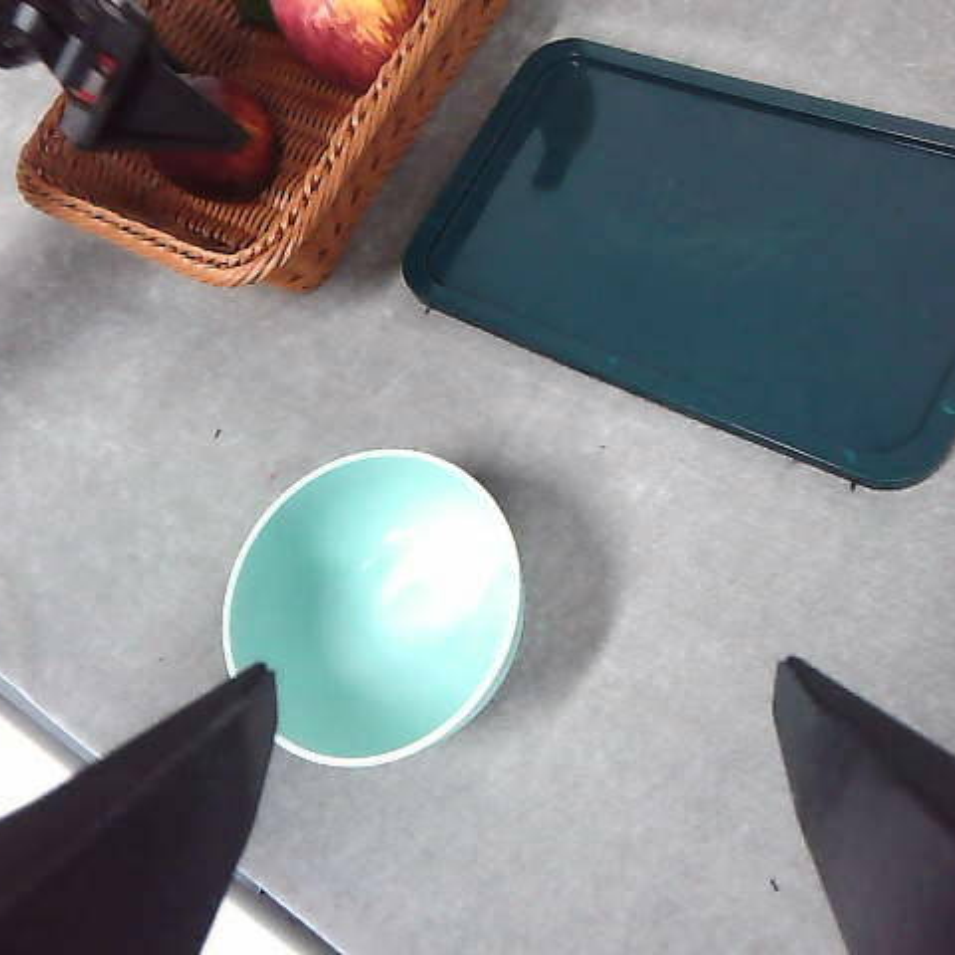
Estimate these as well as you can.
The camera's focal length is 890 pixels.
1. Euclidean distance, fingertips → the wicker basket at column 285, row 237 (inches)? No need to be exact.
13 inches
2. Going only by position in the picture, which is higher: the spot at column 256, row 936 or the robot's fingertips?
The robot's fingertips
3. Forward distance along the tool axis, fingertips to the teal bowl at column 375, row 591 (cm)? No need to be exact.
24 centimeters
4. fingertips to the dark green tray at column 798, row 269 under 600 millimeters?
Yes
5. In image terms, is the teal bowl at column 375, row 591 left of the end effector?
Yes
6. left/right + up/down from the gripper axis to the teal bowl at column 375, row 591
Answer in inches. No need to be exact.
Left: 3 inches, then down: 5 inches
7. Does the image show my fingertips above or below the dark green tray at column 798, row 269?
Below
